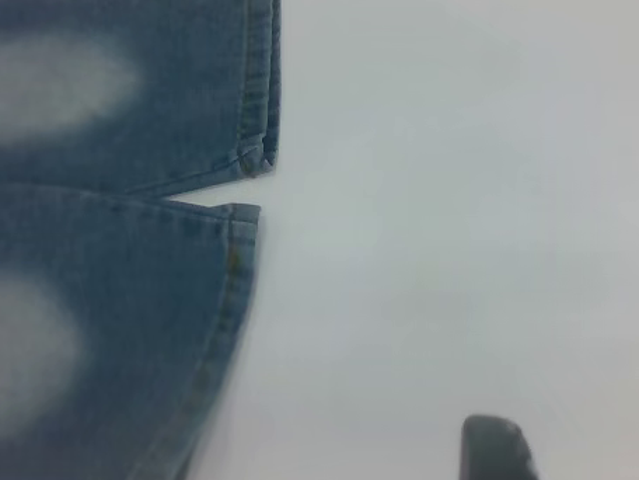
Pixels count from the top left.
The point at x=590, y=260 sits 48.1 centimetres from the camera.
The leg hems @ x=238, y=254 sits 49.6 centimetres from the camera.
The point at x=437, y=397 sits 44.0 centimetres from the camera.
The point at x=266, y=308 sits 48.1 centimetres from the camera.
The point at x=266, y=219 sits 51.8 centimetres from the camera.
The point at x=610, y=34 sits 58.5 centimetres from the camera.
